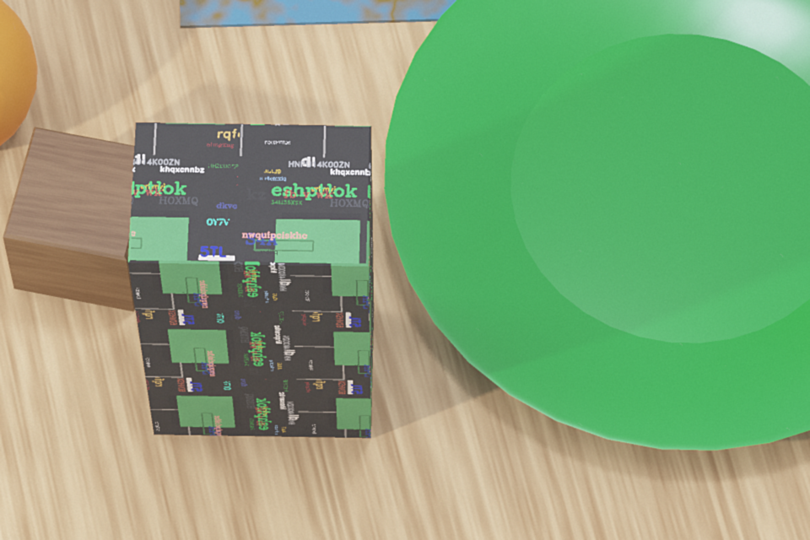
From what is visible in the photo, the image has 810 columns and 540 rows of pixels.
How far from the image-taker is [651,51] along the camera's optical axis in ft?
5.62

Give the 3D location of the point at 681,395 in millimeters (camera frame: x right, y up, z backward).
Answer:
(119, -54, -1632)

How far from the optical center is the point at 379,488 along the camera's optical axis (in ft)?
5.34

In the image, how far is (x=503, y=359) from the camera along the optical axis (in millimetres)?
1635

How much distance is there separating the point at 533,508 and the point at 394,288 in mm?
120

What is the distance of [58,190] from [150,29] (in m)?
0.13

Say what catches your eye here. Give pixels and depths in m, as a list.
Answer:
- box [254,278]: 1.494 m

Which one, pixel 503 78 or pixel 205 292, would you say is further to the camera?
pixel 503 78

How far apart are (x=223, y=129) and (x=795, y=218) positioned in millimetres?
300

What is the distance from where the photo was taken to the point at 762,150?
1691 millimetres

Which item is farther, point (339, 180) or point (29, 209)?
point (29, 209)

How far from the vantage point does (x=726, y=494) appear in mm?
1627

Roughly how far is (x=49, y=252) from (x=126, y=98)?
0.371 ft

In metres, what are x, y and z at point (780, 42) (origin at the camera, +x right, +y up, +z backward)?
(0.169, 0.103, -1.713)

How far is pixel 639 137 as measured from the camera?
1.69 meters

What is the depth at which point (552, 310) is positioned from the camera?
1654 millimetres

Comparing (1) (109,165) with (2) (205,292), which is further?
(1) (109,165)

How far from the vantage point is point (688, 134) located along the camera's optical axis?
5.561 ft
